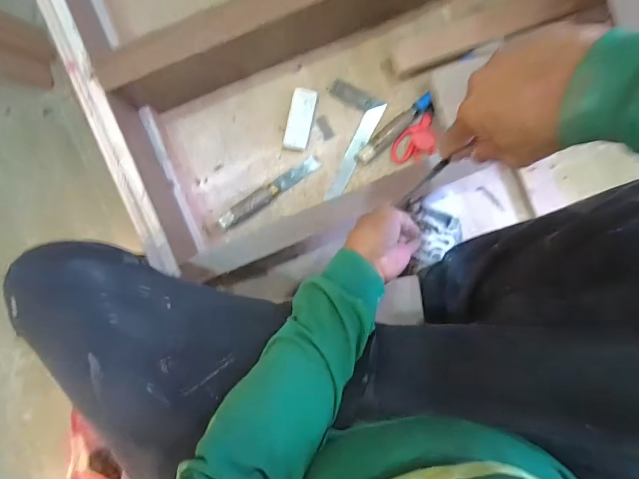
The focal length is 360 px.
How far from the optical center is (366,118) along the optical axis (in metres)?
0.632

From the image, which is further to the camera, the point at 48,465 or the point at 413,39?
the point at 48,465

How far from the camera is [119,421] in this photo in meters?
0.345

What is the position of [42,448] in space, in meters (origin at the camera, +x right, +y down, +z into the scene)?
(-0.675, 0.509, 0.869)

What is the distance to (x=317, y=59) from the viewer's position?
63.3cm

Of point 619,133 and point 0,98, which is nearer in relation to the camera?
point 619,133

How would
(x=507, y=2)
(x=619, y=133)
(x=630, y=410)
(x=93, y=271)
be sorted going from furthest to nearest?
(x=507, y=2) > (x=93, y=271) > (x=630, y=410) > (x=619, y=133)

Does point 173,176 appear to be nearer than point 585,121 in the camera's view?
No

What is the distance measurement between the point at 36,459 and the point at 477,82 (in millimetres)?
1173

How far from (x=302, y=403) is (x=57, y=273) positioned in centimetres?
27.2

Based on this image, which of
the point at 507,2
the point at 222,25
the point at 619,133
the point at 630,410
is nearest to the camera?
the point at 619,133

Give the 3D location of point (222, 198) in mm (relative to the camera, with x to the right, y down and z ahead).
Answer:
(-177, -74, 647)

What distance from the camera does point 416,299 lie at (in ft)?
1.620

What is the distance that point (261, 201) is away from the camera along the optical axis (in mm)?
620

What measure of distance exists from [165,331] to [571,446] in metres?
0.371

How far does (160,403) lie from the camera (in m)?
0.348

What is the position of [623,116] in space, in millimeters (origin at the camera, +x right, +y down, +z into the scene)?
(183, -74, 218)

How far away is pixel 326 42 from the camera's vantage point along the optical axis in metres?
0.623

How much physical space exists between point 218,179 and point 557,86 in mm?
519

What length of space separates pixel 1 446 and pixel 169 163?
948mm

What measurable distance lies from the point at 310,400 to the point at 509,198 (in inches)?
20.57

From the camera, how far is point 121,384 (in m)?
0.346

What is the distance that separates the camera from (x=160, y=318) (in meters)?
0.366
